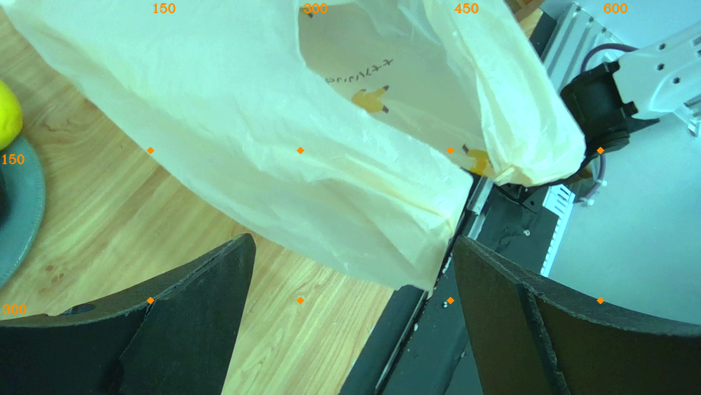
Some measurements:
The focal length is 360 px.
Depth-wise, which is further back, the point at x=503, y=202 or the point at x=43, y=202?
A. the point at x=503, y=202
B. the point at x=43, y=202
A
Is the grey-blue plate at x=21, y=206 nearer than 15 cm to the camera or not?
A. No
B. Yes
A
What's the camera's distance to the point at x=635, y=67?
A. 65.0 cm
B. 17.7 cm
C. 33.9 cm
C
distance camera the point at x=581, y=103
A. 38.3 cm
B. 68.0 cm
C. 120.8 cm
A
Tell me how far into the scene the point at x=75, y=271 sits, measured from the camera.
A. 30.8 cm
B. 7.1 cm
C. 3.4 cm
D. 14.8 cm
A
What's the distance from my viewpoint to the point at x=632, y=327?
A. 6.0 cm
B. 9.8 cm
A
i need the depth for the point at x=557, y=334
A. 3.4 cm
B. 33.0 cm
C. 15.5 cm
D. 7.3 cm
D
